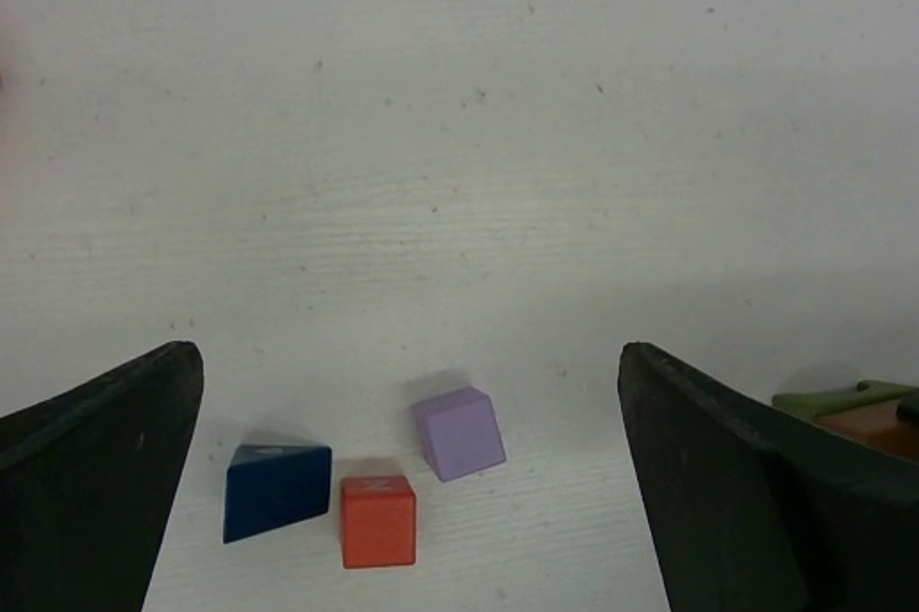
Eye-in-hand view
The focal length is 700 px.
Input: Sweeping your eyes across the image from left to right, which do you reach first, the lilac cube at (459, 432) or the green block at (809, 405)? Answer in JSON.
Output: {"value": "the lilac cube"}
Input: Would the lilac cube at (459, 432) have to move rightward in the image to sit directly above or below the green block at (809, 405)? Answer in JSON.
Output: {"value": "yes"}
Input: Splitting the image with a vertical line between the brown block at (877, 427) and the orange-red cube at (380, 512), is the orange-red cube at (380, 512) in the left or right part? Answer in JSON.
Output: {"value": "left"}
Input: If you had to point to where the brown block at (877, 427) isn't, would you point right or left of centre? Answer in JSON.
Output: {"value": "left"}
